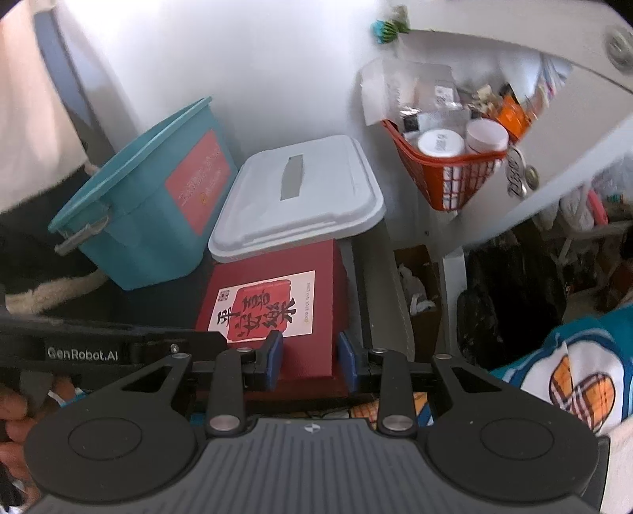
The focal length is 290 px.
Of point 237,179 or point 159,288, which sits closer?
point 159,288

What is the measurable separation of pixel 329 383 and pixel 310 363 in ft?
0.051

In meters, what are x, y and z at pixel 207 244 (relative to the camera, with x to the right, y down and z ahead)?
(-0.133, -0.031, 0.356)

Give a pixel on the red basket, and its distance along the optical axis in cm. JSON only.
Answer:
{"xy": [448, 178], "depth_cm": 28.0}

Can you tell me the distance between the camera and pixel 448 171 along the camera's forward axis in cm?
27.2

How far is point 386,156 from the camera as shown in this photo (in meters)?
0.551

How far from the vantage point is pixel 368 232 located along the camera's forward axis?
1.141 feet

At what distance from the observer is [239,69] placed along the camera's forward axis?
42.7 cm

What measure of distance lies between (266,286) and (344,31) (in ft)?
1.501

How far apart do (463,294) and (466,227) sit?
16.1 centimetres

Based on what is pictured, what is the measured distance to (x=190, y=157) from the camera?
1.057 feet

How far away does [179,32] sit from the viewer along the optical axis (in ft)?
1.174

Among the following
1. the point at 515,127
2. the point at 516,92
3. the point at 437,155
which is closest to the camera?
the point at 437,155

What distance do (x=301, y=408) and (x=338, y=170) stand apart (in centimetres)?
27.3

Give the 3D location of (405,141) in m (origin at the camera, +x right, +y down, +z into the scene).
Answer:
(0.103, -0.142, 0.296)

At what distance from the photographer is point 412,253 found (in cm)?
61.3

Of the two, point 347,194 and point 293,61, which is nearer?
point 347,194

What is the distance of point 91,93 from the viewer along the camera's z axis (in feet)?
1.333
